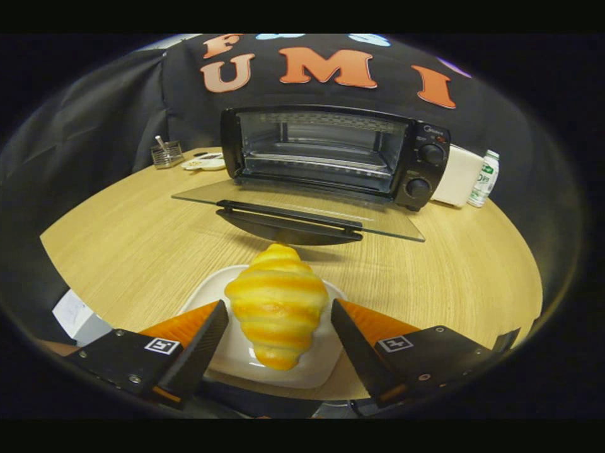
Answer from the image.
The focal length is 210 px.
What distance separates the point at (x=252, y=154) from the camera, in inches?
13
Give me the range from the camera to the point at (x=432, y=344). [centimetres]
6
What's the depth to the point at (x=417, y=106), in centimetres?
62
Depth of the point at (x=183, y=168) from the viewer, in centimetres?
56
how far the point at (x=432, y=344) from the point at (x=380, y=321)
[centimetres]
4
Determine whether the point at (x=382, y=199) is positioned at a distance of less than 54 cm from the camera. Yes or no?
Yes
